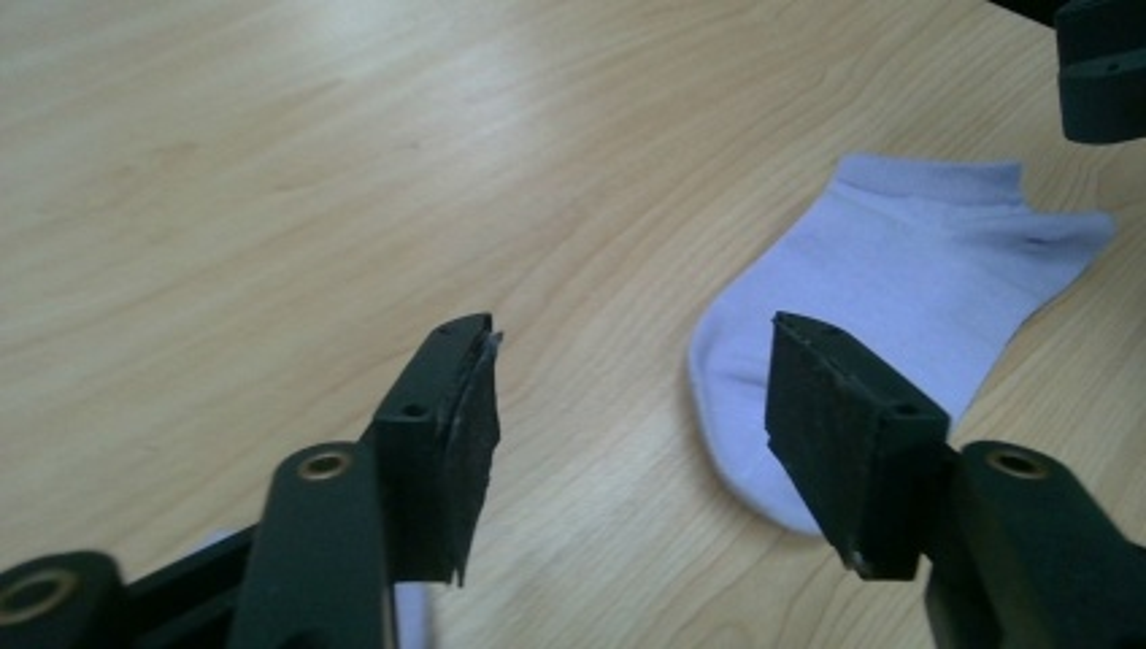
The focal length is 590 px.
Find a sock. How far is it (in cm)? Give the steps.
Pixel: (920, 260)
Opposite edges: (789, 234), (968, 398)
Size in pixels = sqrt((968 - 789)**2 + (398 - 234)**2) = 243 px
True size ~ 8.1 cm
Depth = focal length * true size / size in pixels = 590 * 8.1 / 243 = 19.7 cm
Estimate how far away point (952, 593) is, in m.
0.068
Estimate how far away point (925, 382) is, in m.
0.189
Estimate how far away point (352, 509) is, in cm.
6.2
